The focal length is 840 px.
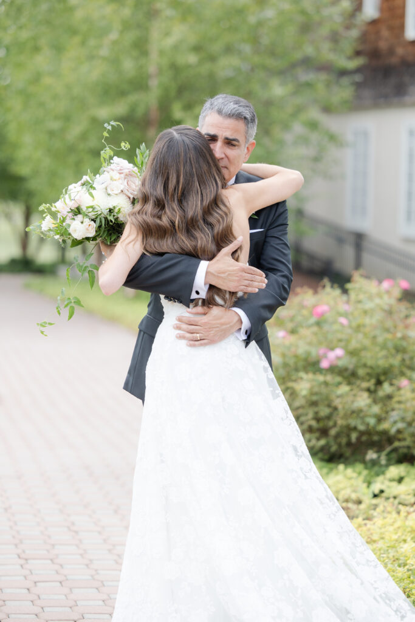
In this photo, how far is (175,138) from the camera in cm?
313

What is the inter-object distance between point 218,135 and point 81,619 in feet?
7.66

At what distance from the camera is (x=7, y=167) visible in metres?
30.1

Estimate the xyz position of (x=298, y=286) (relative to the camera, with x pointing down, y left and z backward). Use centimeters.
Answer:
(-55, -202, -1872)

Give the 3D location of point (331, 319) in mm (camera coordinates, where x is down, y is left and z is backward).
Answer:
(74, -1043, -7090)

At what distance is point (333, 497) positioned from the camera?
344 centimetres

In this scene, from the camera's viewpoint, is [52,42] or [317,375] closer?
[317,375]

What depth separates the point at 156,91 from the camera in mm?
17156

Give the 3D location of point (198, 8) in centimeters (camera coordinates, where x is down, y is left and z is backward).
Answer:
(-598, 18, -1664)

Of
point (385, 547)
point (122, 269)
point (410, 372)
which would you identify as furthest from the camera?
point (410, 372)

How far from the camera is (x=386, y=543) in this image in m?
4.53

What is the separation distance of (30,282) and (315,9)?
42.1 feet

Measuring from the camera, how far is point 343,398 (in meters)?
6.37

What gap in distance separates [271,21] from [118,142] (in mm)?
4074

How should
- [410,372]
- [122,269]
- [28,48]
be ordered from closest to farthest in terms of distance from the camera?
[122,269] < [410,372] < [28,48]

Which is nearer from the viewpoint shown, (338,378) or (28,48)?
(338,378)

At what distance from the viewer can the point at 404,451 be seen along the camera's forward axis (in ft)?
20.7

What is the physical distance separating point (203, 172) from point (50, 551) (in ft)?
9.38

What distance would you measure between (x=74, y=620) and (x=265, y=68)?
1537cm

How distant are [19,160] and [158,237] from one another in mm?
21638

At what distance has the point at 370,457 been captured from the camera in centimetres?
633

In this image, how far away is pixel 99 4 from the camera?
16.6 metres
